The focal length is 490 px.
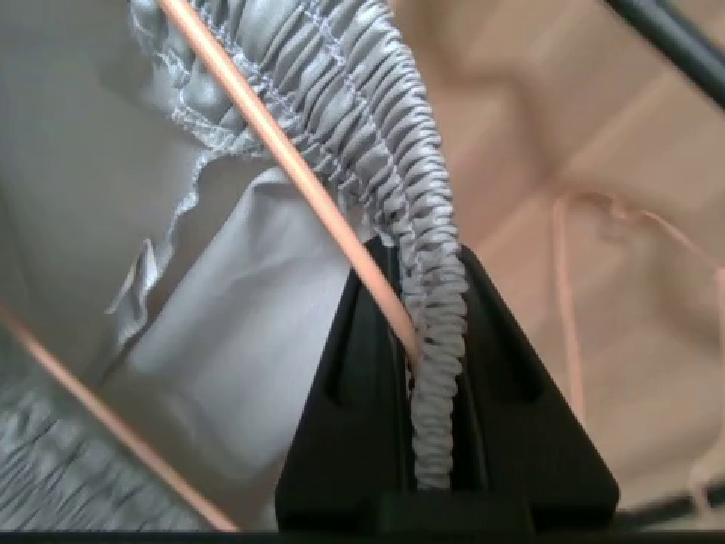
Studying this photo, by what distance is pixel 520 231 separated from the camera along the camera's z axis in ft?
1.798

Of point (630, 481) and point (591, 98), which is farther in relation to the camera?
point (630, 481)

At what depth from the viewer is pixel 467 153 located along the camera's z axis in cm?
54.2

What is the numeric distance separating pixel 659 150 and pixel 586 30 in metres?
0.125

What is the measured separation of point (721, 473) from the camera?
53.4 cm

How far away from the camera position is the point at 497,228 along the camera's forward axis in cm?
56.4

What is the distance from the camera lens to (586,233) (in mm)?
503

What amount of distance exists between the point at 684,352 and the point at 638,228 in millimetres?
151

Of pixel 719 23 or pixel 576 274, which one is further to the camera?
pixel 576 274

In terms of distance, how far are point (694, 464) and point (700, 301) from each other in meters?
0.210

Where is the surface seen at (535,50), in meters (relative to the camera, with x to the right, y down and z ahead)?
(0.163, -0.208, 0.451)

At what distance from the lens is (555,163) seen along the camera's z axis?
0.488 metres

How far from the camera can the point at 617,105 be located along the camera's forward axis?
0.431m

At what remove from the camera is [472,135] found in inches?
20.81

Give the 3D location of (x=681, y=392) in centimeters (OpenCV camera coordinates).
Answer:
(35.3, 13.3, 52.2)

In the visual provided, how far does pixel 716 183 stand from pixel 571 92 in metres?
0.152

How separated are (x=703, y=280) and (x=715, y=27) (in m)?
0.233

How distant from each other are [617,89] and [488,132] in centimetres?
13.0

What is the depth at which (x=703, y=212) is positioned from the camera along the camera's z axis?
44.0cm

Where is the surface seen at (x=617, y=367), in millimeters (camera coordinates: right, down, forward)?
(297, 112, 555)

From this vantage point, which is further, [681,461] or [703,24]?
[681,461]
